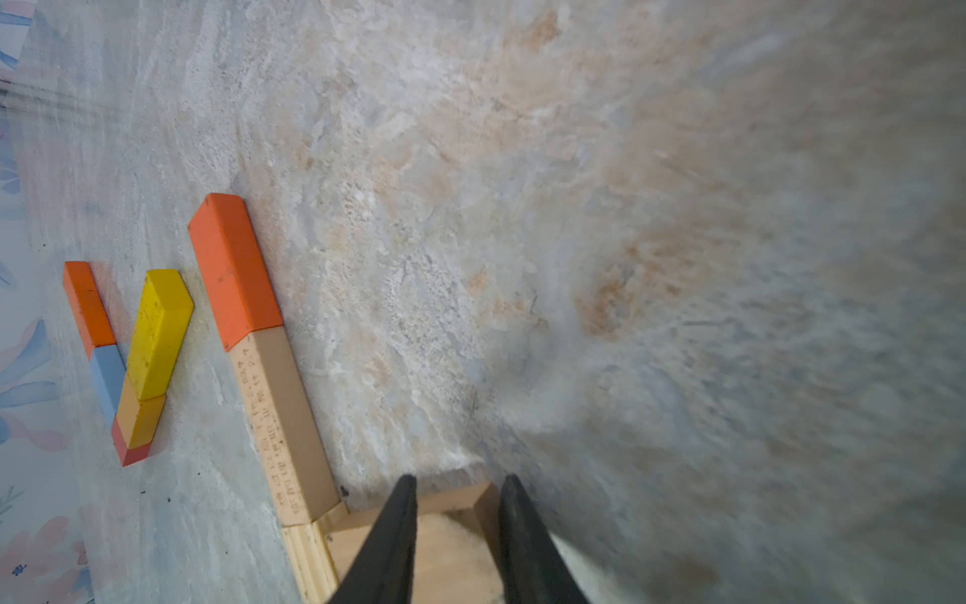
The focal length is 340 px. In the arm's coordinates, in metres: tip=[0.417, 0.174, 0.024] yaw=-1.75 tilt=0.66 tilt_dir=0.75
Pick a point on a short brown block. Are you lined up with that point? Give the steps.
Short brown block: at (453, 501)
Where the gripper would land if it went straight down: (465, 492)
Gap right in the image ≈ -0.005 m
Gap up in the image ≈ -0.005 m
Image right, in the arm's axes = (cos(yaw), sin(yaw)) = (cos(-1.75), sin(-1.75)) = (-0.178, -0.984)
Image up, in the arm's axes = (-sin(yaw), cos(yaw)) = (0.984, -0.178)
Move = gap right × image right + gap up × image up = -0.005 × (-0.178, -0.984) + (-0.005) × (0.984, -0.178) = (-0.004, 0.006) m
Target = tip + move = (0.417, 0.174) + (-0.004, 0.006) = (0.413, 0.180) m
Distance to move = √((-0.004)² + 0.006²) = 0.007 m
Lined up (within 0.02 m)? 0.007 < 0.02, so yes
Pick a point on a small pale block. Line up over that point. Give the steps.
Small pale block: at (305, 554)
Where the gripper would land if it went straight down: (465, 492)
Gap right in the image ≈ -0.072 m
Gap up in the image ≈ -0.048 m
Image right, in the arm's axes = (cos(yaw), sin(yaw)) = (cos(-1.75), sin(-1.75)) = (-0.178, -0.984)
Image up, in the arm's axes = (-sin(yaw), cos(yaw)) = (0.984, -0.178)
Move = gap right × image right + gap up × image up = -0.072 × (-0.178, -0.984) + (-0.048) × (0.984, -0.178) = (-0.034, 0.079) m
Target = tip + move = (0.417, 0.174) + (-0.034, 0.079) = (0.383, 0.253) m
Distance to move = √((-0.034)² + 0.079²) = 0.086 m
Lined up before moving (within 0.02 m)? 0.086 ≥ 0.02, so no
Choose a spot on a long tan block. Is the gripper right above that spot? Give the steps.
Long tan block: at (282, 418)
Where the gripper would land if it went straight down: (465, 492)
Gap right in the image ≈ -0.084 m
Gap up in the image ≈ 0.002 m
Image right, in the arm's axes = (cos(yaw), sin(yaw)) = (cos(-1.75), sin(-1.75)) = (-0.178, -0.984)
Image up, in the arm's axes = (-sin(yaw), cos(yaw)) = (0.984, -0.178)
Move = gap right × image right + gap up × image up = -0.084 × (-0.178, -0.984) + 0.002 × (0.984, -0.178) = (0.017, 0.082) m
Target = tip + move = (0.417, 0.174) + (0.017, 0.082) = (0.434, 0.256) m
Distance to move = √(0.017² + 0.082²) = 0.084 m
Lined up (within 0.02 m)? 0.084 ≥ 0.02, so no
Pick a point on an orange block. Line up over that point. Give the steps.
Orange block: at (232, 267)
Where the gripper would land if it went straight down: (465, 492)
Gap right in the image ≈ -0.110 m
Gap up in the image ≈ 0.059 m
Image right, in the arm's axes = (cos(yaw), sin(yaw)) = (cos(-1.75), sin(-1.75)) = (-0.178, -0.984)
Image up, in the arm's axes = (-sin(yaw), cos(yaw)) = (0.984, -0.178)
Move = gap right × image right + gap up × image up = -0.110 × (-0.178, -0.984) + 0.059 × (0.984, -0.178) = (0.078, 0.098) m
Target = tip + move = (0.417, 0.174) + (0.078, 0.098) = (0.495, 0.272) m
Distance to move = √(0.078² + 0.098²) = 0.125 m
Lined up before moving (within 0.02 m)? 0.125 ≥ 0.02, so no
